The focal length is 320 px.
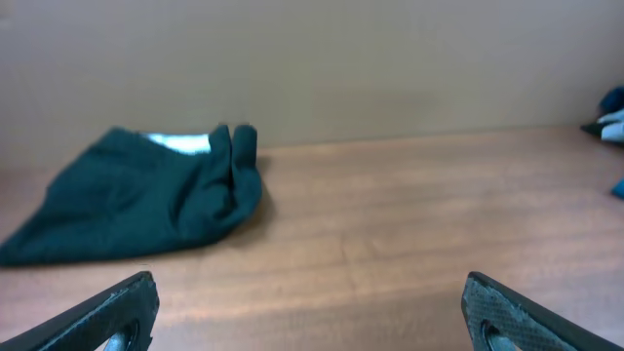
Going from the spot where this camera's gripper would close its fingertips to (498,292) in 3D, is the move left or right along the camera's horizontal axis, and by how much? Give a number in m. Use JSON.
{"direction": "right", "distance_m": 0.047}

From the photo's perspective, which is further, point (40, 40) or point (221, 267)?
point (40, 40)

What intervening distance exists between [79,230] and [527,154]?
0.71 meters

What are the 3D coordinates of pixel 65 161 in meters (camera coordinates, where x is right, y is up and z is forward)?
(-0.464, 0.029, 0.589)

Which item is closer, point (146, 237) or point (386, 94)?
point (146, 237)

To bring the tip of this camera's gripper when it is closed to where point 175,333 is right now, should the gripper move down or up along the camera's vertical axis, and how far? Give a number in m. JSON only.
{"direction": "down", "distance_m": 0.107}

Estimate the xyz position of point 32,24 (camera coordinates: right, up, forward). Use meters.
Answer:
(-0.420, 0.228, 0.471)

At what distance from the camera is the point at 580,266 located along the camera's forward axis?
1.102 ft

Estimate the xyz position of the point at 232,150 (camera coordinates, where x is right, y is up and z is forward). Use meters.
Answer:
(-0.121, 0.039, 0.481)

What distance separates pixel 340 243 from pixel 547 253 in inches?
9.21

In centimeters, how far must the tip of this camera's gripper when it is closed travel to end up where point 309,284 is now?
24.3

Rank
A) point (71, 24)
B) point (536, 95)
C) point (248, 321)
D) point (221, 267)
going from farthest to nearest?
point (536, 95)
point (71, 24)
point (221, 267)
point (248, 321)

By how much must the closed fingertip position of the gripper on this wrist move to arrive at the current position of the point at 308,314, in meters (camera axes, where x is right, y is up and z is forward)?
(-0.003, -0.095, 0.199)

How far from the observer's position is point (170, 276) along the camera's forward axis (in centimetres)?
34.0

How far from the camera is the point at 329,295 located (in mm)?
313

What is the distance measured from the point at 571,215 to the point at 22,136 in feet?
2.87

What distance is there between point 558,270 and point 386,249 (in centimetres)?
17.9

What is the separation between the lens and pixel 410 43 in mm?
560

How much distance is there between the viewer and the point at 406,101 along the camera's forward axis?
2.029ft

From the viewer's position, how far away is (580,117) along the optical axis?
697 millimetres

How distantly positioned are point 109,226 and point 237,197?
15.3 cm

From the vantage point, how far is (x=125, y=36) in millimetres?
494

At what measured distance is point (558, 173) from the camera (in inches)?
20.26

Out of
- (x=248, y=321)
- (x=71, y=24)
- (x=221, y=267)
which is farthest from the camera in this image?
(x=71, y=24)

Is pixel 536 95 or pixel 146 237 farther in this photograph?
pixel 536 95

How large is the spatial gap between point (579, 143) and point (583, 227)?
314mm

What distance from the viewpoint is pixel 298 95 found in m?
0.58
